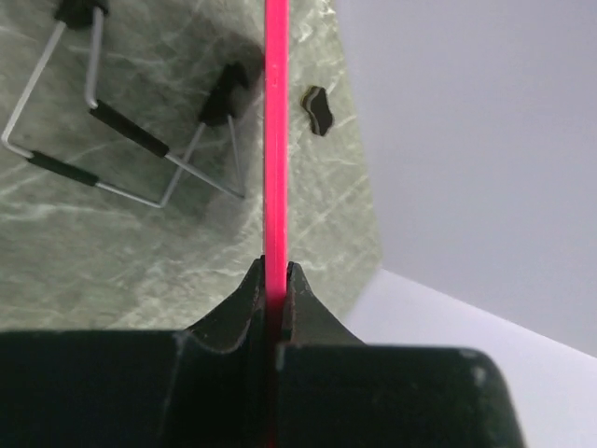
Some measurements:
Query: What's the depth to the point at (534, 383) in cm?
Result: 77.5 cm
Query: What's the depth to the point at (433, 151) in cm?
Result: 60.4 cm
Query: What's the depth to the point at (449, 101) in cm?
Result: 51.6 cm
Query: What's the depth to the point at (326, 28) in cm?
Result: 50.6 cm
Query: What's the depth to the point at (502, 43) in cm?
Result: 41.8 cm
Query: What's the depth to the point at (411, 23) in cm?
Result: 46.4 cm
Query: Next, the distance between the point at (502, 43) and the point at (449, 101). (in cm)
Result: 10.6 cm
Query: Along the viewing direction, how far away is the point at (553, 336) in cm?
Result: 79.9 cm
